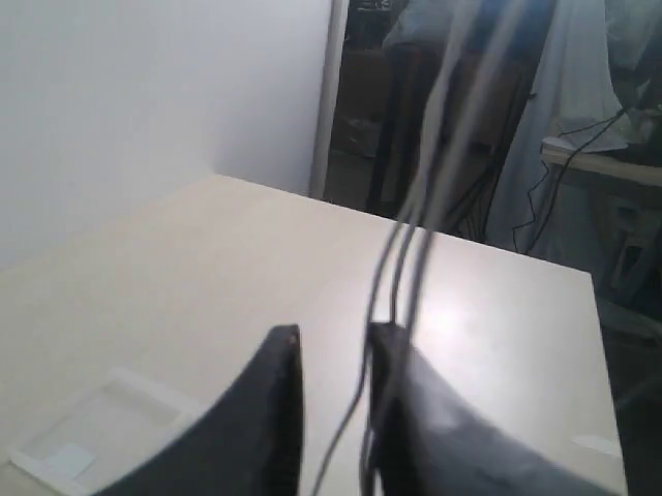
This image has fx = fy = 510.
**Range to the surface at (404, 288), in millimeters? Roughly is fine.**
approximately 679 millimetres

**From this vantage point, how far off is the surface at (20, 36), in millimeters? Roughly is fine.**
approximately 526 millimetres

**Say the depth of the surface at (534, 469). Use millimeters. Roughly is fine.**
approximately 65 millimetres

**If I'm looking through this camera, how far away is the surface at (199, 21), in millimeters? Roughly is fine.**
approximately 777 millimetres

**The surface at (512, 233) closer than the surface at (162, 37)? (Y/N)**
N

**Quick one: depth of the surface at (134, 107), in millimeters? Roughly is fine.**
approximately 707 millimetres

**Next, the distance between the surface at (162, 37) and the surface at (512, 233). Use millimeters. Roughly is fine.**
approximately 1302 millimetres

